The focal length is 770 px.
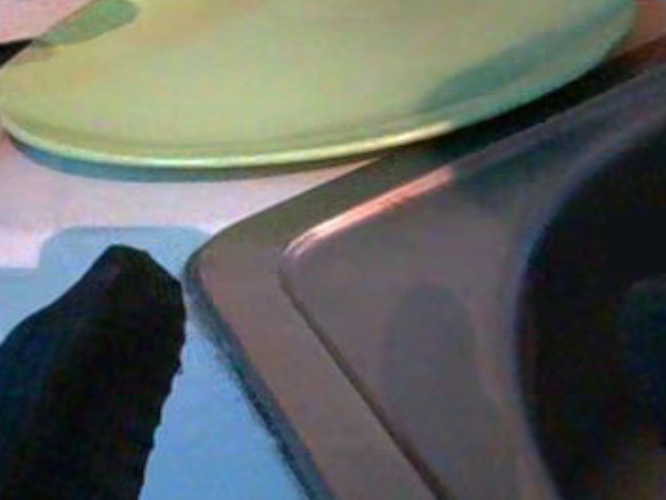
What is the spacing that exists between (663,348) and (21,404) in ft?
0.229

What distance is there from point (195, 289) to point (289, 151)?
5.3 cm

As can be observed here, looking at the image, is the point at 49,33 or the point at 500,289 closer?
the point at 500,289

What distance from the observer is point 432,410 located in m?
0.160

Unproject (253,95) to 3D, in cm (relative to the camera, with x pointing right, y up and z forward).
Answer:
(-2.9, 5.7, 27.8)

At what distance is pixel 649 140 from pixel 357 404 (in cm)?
11.6

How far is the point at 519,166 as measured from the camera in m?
0.215

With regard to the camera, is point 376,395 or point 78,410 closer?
point 78,410

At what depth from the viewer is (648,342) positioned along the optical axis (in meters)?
0.093

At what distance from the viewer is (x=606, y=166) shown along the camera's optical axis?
207 millimetres

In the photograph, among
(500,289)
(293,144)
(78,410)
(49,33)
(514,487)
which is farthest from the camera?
(49,33)

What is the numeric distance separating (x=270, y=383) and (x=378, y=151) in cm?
8.9

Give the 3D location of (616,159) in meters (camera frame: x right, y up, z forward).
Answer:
(0.079, 0.025, 0.208)

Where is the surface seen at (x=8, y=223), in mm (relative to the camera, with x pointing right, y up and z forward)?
(-110, 9, 261)

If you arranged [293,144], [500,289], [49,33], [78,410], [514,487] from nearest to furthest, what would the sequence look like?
1. [78,410]
2. [514,487]
3. [500,289]
4. [293,144]
5. [49,33]

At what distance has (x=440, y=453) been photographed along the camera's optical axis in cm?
15.2

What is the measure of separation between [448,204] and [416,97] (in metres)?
0.056

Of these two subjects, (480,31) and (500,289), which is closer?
(500,289)

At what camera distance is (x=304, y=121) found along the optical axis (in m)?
0.254

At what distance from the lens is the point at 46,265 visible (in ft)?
0.780

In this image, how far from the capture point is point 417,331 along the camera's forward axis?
17.8 centimetres

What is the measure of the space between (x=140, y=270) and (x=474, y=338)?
9.8 cm

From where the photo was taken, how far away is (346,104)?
26.0 centimetres
